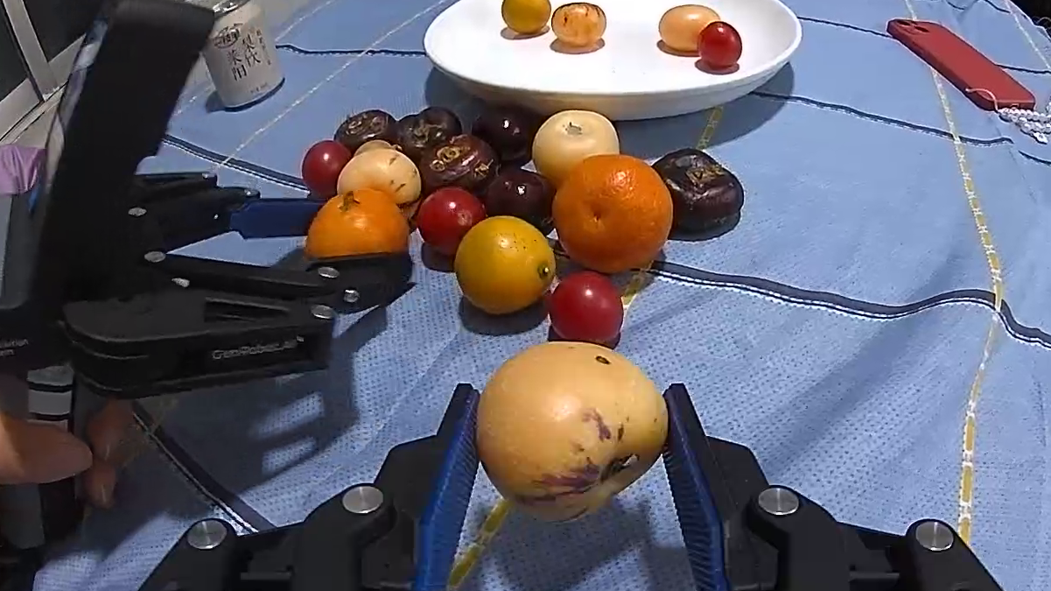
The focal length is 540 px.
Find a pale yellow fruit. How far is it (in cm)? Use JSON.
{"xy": [571, 422], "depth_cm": 10.2}
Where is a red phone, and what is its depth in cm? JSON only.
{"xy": [990, 86], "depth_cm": 30.9}
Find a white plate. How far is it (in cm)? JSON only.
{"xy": [625, 59], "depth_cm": 34.6}
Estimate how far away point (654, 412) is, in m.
0.111
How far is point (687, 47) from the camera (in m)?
0.338
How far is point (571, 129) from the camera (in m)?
0.246
